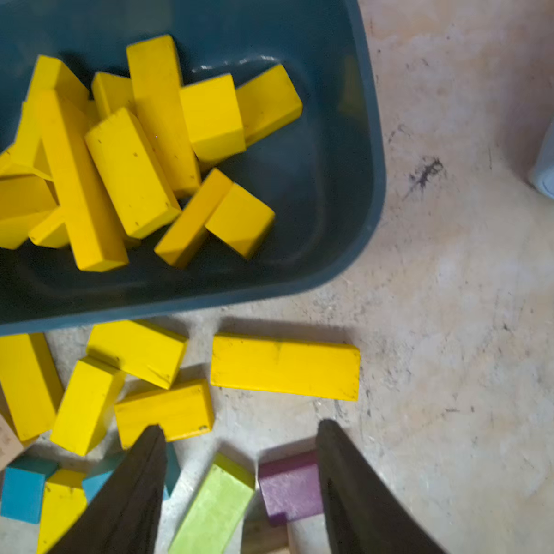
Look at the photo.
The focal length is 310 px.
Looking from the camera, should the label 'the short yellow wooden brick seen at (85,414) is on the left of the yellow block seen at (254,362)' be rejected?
no

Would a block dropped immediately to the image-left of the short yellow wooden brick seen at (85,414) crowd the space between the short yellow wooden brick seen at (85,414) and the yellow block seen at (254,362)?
no

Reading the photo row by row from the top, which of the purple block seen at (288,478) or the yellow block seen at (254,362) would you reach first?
the yellow block

